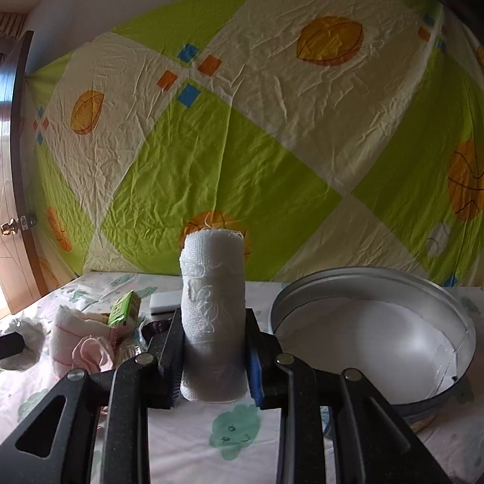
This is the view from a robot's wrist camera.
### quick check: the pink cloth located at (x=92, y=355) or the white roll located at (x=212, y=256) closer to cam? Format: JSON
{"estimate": "white roll"}

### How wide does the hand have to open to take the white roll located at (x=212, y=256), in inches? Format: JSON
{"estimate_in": 1.1}

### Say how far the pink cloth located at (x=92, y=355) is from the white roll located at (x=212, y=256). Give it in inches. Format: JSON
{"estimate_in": 9.3}

